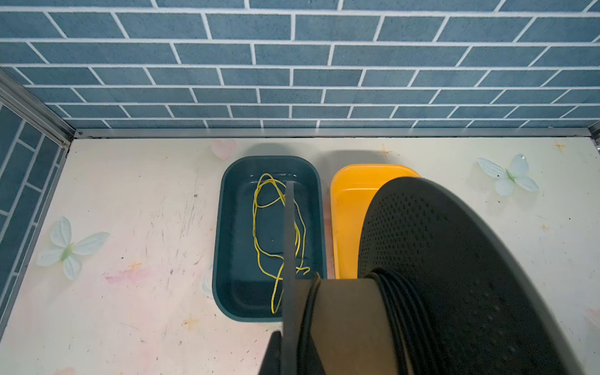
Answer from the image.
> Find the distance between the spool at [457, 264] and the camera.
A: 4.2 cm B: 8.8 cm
B: 8.8 cm
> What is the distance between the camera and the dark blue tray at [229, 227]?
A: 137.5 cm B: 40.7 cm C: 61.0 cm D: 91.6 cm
B: 40.7 cm
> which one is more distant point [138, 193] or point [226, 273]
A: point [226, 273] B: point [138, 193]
B: point [138, 193]
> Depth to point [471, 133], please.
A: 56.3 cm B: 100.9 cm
A: 56.3 cm
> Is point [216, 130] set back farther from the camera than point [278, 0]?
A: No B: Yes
B: Yes
